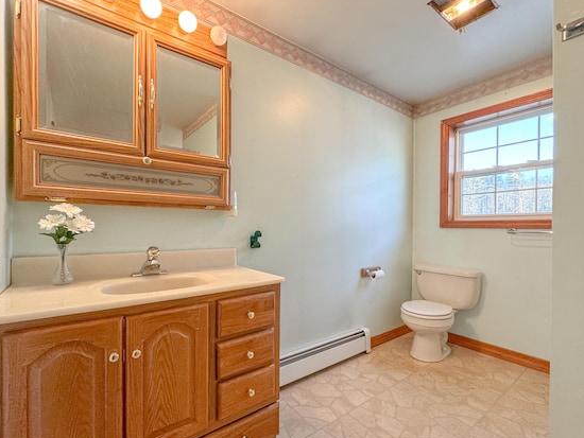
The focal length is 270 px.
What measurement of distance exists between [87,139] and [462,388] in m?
2.61

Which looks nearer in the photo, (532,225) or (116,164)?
(116,164)

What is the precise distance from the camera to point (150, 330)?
0.93m

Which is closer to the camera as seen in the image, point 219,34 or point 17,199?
point 17,199

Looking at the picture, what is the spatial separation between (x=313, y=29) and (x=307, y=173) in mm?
917

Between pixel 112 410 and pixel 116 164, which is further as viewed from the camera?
pixel 116 164

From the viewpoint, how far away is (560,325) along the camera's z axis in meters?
0.89

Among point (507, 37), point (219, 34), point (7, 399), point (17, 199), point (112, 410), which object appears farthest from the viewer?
point (507, 37)

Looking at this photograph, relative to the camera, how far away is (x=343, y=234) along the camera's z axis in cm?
228

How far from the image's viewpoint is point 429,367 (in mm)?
2114

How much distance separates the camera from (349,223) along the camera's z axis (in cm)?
233

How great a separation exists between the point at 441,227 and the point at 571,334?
1937 mm

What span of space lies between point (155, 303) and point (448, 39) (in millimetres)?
2389

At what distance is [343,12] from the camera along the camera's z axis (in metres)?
1.69

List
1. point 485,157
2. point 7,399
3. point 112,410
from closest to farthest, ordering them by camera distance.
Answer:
point 7,399
point 112,410
point 485,157

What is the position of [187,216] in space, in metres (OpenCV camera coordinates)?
(-0.60, -0.01, 1.52)

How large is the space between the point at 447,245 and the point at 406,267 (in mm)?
434

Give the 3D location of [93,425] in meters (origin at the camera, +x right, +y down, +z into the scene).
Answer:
(-0.64, 0.67, 0.83)

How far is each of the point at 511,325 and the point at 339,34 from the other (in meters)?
2.59

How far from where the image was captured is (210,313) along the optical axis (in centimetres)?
108

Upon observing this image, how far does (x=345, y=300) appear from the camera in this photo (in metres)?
2.26

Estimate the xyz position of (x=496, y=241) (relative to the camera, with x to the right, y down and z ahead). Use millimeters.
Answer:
(1717, 196, 2367)

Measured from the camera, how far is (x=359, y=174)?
95.2 inches
